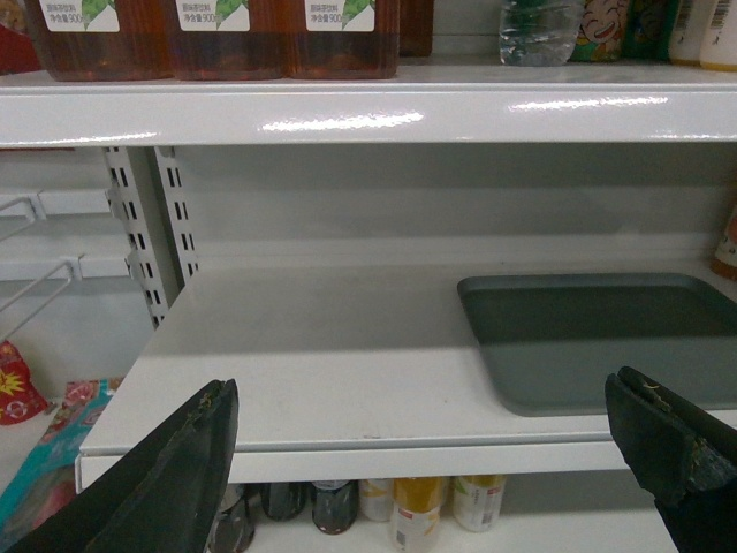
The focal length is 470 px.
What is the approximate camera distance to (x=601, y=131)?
290 millimetres

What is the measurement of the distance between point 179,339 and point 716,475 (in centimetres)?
58.0

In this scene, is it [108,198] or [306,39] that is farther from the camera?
[108,198]

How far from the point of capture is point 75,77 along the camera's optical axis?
0.994 feet

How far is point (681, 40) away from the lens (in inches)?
16.20

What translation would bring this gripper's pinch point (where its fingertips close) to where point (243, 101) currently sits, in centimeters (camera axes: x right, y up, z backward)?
(-8.9, 13.3, -17.6)

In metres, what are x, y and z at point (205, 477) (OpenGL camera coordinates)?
(-0.033, -0.036, -0.088)

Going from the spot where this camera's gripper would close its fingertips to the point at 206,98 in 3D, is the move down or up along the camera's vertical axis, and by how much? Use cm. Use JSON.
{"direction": "up", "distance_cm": 13.5}

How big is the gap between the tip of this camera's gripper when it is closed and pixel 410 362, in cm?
41.5

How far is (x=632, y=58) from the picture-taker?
1.598 ft

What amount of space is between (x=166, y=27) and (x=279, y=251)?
0.44 metres

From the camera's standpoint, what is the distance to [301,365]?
51.0 cm

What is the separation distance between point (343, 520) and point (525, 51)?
59.3 centimetres

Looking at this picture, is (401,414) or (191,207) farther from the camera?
(191,207)

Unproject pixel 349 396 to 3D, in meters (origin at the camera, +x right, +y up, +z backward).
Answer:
(-0.029, -0.109, -0.463)

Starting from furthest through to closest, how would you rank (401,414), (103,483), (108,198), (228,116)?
(108,198) → (401,414) → (228,116) → (103,483)

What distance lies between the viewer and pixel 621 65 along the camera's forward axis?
0.41 meters

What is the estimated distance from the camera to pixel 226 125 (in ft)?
0.92

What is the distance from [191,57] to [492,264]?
1.723ft

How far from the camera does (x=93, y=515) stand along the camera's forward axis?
0.06 metres

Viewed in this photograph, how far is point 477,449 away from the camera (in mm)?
411

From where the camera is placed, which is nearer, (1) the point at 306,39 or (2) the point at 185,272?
(1) the point at 306,39

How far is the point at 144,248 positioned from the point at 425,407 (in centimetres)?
48.0

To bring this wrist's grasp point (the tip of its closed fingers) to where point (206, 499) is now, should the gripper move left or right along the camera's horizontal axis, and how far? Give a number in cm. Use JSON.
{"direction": "left", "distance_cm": 4.1}

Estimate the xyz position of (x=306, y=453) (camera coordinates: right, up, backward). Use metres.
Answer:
(-0.063, -0.146, -0.407)

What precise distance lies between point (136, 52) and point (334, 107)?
0.12 meters

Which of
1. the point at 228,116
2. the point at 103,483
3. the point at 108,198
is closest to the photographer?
the point at 103,483
